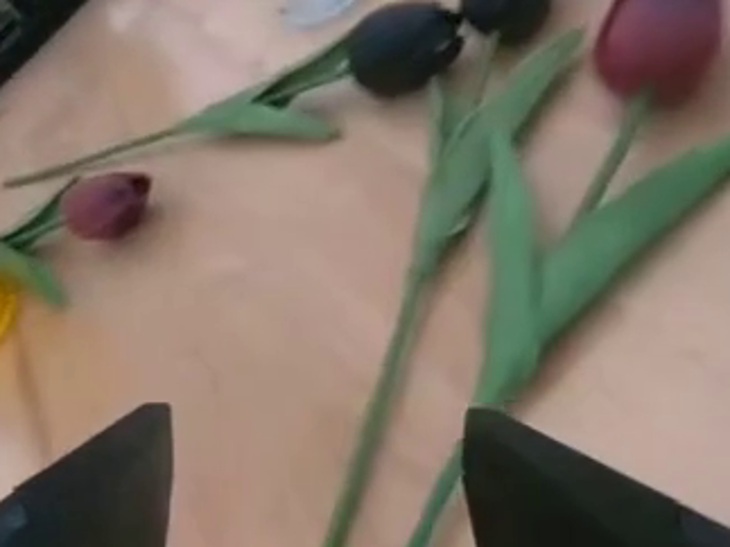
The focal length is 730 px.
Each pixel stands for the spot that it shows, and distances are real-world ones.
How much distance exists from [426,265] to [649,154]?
2.90 inches

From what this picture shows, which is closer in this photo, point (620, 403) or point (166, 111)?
point (620, 403)

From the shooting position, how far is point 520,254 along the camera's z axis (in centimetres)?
22.5

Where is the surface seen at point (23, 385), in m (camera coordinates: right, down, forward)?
(-0.162, 0.053, 0.326)

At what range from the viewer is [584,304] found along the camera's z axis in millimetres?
213

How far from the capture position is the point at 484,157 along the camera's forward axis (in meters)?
0.261

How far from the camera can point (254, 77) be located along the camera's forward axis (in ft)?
1.249

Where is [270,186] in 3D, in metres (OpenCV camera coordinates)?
(-0.042, -0.038, 0.320)

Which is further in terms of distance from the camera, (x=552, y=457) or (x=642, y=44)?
(x=642, y=44)

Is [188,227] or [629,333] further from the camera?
[188,227]

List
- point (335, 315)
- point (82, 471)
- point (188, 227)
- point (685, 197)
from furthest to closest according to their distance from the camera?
point (188, 227)
point (335, 315)
point (685, 197)
point (82, 471)

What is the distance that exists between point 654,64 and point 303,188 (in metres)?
0.137

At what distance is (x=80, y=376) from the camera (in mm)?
310

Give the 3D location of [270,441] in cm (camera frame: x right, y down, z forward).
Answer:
(-3.2, 5.6, 23.9)

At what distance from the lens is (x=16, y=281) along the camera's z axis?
375 millimetres

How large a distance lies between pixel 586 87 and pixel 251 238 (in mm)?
137

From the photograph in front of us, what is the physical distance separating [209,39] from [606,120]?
266 mm

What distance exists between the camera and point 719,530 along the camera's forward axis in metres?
0.074

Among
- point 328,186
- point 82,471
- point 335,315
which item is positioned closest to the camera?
point 82,471

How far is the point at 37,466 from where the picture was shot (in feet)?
0.946

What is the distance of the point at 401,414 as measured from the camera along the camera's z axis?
8.73 inches

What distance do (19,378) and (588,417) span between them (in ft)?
0.860

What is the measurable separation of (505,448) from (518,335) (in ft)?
0.396
